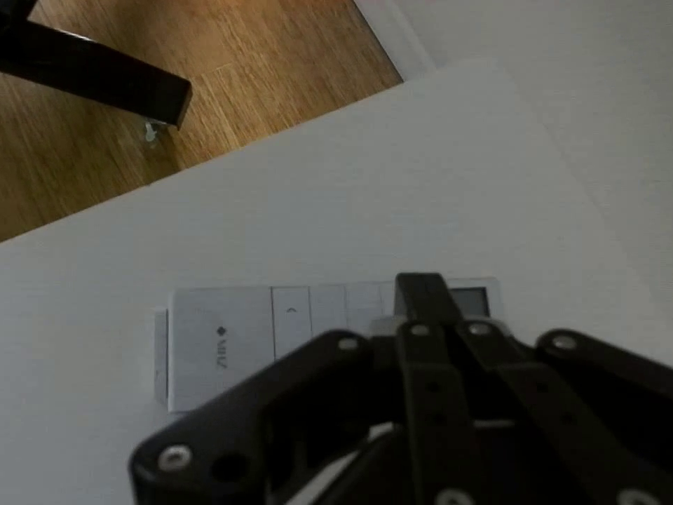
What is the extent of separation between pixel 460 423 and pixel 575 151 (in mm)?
703

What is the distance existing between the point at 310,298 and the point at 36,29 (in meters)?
0.719

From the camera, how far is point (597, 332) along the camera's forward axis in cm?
22.9

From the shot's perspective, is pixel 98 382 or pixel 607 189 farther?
pixel 607 189

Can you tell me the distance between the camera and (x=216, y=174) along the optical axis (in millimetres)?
215

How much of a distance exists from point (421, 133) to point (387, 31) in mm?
804

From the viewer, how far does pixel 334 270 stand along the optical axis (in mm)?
216

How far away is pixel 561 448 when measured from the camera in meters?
0.080

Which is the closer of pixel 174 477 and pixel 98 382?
pixel 174 477

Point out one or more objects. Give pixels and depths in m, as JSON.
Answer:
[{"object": "remote", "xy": [296, 319], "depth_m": 0.195}]

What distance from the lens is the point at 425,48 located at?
35.22 inches

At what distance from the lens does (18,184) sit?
80.0 centimetres

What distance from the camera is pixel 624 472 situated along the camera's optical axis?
7.4 cm

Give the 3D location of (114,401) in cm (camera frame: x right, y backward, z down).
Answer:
(-8.2, -18.8, 5.5)

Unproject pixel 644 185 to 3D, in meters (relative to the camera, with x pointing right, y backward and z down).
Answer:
(0.374, -0.633, -0.081)

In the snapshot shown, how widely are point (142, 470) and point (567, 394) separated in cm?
7.5

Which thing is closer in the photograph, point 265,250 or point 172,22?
point 265,250

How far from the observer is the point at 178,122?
772 mm
